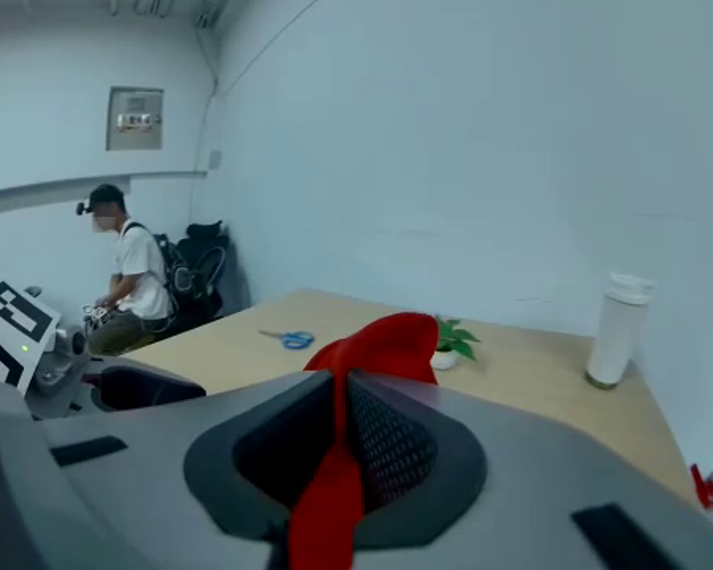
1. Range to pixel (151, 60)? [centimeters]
approximately 104.7cm
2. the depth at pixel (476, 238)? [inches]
approximately 24.4in
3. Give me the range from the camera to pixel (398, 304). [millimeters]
approximately 858mm
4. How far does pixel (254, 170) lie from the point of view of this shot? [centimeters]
approximately 132.7cm
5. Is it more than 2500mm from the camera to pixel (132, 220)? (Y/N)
N
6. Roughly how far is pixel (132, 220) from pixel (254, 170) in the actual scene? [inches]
approximately 31.8in
